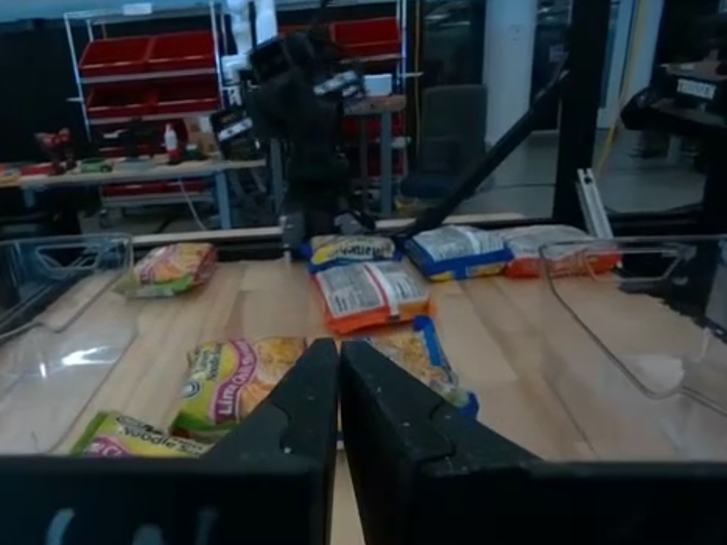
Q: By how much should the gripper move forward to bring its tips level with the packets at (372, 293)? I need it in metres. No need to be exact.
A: 0.40 metres along the approach axis.
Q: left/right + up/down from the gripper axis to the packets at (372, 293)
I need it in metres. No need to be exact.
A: Move the gripper 0.07 metres right and 0.14 metres down.
